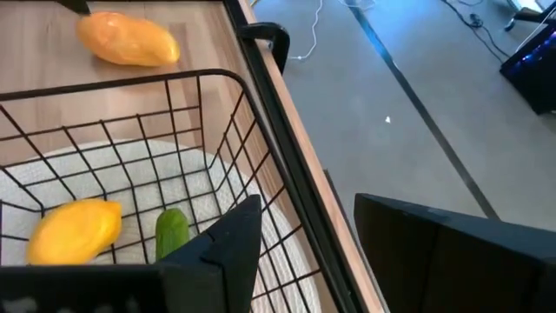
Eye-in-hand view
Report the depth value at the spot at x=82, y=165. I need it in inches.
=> Roughly 11.3 in
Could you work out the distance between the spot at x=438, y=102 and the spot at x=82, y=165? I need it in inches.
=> Roughly 80.2 in
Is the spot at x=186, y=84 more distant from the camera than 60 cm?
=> No
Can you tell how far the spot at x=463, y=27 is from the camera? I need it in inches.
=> Roughly 96.7 in
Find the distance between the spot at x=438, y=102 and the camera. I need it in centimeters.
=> Roughly 186.3 cm
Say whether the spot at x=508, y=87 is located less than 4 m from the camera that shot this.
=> Yes
